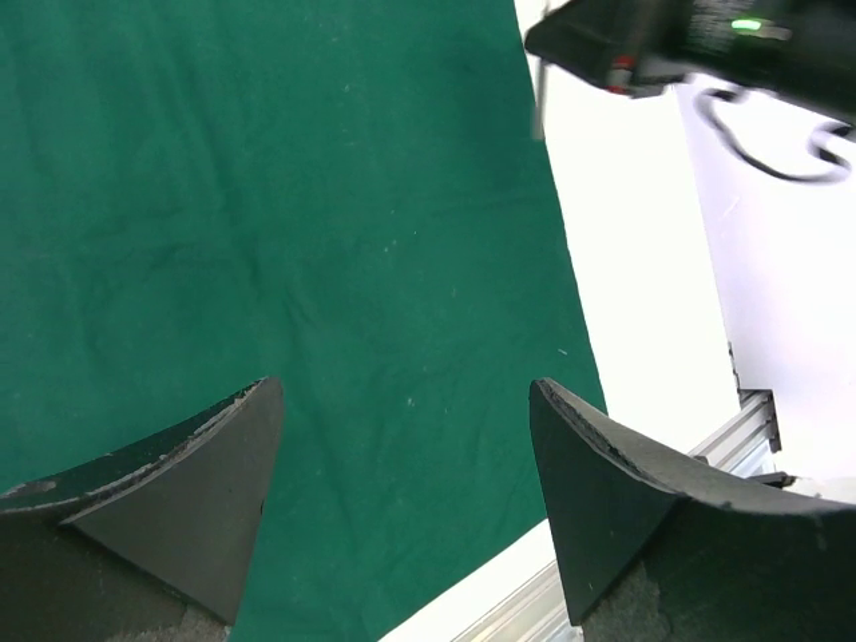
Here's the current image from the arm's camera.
Moving straight along its axis, the tool tip reaches the level of the green cloth at (298, 190) after 22.3cm.
For the fingers to line up with the green cloth at (298, 190), the hand should shift 8.7cm to the left.
